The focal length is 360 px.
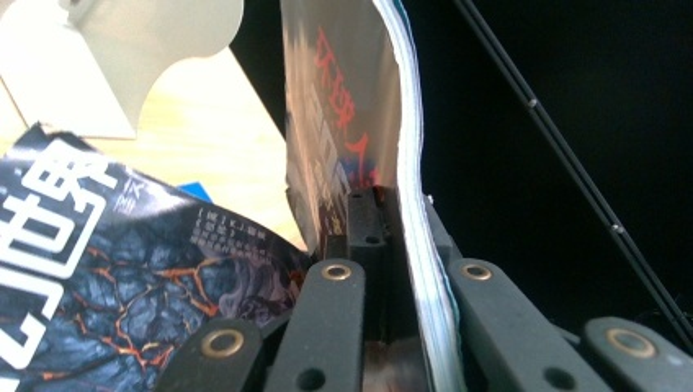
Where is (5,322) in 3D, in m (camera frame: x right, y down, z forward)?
(-0.149, 0.055, 0.154)

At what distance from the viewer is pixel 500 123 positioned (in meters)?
1.112

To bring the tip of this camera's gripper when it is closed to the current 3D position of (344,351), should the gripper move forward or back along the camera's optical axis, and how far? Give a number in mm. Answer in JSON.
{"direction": "back", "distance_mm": 61}

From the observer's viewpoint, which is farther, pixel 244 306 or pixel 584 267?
pixel 584 267

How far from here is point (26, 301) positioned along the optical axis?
0.163 m

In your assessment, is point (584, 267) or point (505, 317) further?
point (584, 267)

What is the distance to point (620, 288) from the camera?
1.080 m

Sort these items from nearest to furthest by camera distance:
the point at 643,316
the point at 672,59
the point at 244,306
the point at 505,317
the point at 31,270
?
the point at 505,317, the point at 31,270, the point at 244,306, the point at 672,59, the point at 643,316

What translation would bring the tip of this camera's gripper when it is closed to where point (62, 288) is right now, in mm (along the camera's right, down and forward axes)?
(-153, 39, 64)

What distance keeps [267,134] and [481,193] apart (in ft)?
2.772

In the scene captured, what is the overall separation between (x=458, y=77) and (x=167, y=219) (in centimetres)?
108.3

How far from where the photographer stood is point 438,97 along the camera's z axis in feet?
3.842

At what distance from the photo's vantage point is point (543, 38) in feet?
3.311

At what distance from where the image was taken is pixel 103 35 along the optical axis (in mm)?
340

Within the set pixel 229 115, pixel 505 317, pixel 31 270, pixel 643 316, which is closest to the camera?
pixel 505 317

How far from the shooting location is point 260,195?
0.463 meters

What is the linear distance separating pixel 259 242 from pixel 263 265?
0.020 meters

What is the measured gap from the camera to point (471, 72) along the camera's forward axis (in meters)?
1.115

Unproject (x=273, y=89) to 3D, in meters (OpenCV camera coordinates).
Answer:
(-0.310, -0.451, 1.490)

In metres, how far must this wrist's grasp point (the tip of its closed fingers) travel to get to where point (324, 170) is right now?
0.066

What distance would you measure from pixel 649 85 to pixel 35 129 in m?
1.243

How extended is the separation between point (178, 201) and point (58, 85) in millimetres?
157

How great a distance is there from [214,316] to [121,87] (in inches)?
9.77

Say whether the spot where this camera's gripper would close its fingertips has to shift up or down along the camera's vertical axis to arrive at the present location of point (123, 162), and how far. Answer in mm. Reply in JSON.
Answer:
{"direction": "up", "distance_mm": 37}

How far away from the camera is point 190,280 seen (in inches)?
9.41

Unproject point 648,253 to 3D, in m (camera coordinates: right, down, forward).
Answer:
(0.882, 0.170, 1.031)

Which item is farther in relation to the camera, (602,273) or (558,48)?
(602,273)
